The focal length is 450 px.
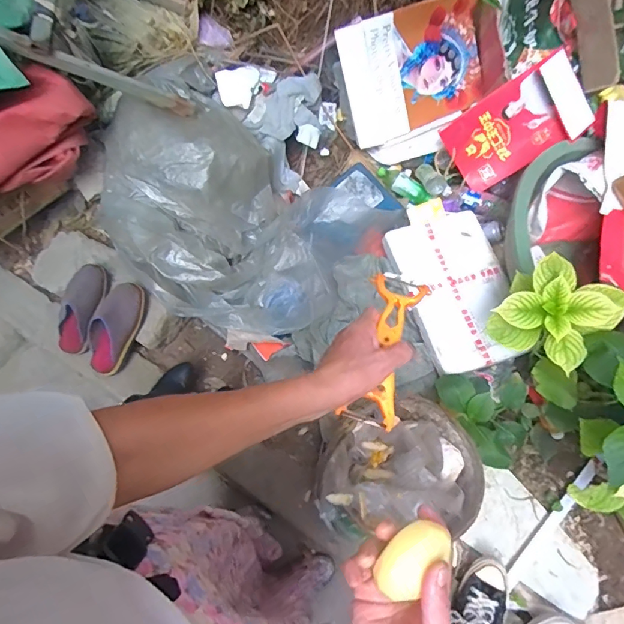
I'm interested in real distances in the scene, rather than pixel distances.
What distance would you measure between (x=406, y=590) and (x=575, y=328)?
2.392ft

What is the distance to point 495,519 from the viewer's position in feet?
3.72

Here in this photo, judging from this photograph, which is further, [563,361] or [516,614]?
[516,614]

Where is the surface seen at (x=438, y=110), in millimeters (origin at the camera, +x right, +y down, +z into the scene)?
(406, -645, 1450)

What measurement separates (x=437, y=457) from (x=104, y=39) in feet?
4.46

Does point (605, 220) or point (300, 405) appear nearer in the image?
point (300, 405)

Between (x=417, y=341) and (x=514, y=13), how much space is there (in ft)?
3.25

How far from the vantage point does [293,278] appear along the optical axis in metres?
1.31

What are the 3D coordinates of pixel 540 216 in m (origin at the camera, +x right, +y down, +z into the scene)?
(0.610, -0.256, 1.222)

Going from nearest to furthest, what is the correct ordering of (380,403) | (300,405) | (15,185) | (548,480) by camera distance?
1. (300,405)
2. (380,403)
3. (15,185)
4. (548,480)

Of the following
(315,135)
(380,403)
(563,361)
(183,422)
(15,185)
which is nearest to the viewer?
(183,422)

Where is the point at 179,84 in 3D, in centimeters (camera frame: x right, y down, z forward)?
(-37.7, -64.7, 127.0)

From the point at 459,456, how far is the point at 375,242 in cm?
63.6

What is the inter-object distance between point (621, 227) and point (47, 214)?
1532 millimetres

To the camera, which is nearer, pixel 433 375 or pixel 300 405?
pixel 300 405

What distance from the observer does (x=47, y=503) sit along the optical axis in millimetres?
286

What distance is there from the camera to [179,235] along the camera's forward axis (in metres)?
1.23

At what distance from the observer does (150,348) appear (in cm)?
118.8

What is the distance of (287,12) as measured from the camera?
1.46m

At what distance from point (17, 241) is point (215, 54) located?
0.80 metres

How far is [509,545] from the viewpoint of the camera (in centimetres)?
111.1

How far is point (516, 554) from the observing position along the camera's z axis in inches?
43.35

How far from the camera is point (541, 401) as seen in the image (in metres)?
1.12
